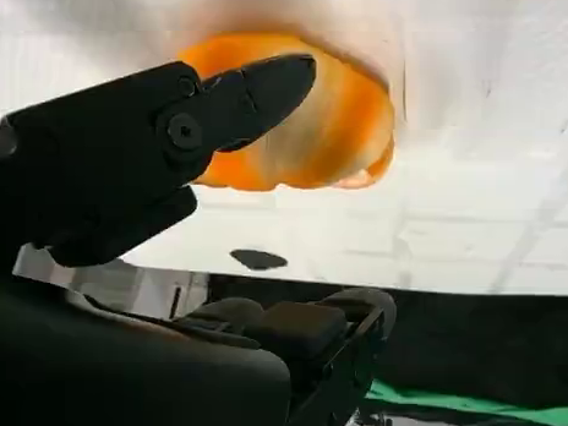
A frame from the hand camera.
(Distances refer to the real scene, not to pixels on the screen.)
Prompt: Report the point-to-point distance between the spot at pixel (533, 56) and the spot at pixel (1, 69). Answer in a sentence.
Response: The segment joining the spot at pixel (533, 56) and the spot at pixel (1, 69) has a length of 0.232 m.

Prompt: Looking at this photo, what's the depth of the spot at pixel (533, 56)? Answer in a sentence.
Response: The spot at pixel (533, 56) appears at a camera distance of 0.170 m.

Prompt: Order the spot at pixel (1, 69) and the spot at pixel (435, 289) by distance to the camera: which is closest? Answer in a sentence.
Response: Measured from the camera, the closer of the spot at pixel (1, 69) and the spot at pixel (435, 289) is the spot at pixel (1, 69).

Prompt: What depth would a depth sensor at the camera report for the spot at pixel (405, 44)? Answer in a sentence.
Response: From the lens, the spot at pixel (405, 44) is about 0.176 m away.

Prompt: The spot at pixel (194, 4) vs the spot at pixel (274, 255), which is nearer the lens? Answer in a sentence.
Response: Looking at the spot at pixel (194, 4) and the spot at pixel (274, 255), what sits nearer the lens is the spot at pixel (194, 4).

